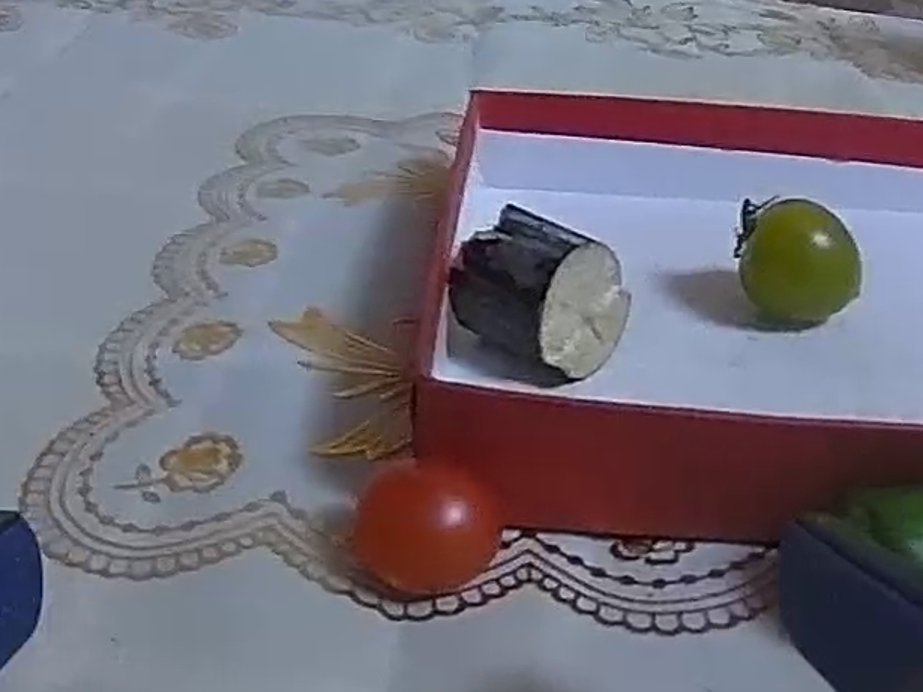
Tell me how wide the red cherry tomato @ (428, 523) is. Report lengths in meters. 0.027 m
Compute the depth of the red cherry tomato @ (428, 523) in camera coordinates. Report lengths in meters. 0.201 m
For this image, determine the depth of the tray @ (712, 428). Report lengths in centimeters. 20.7 cm
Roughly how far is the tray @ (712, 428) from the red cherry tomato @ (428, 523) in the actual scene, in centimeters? 5.7 cm
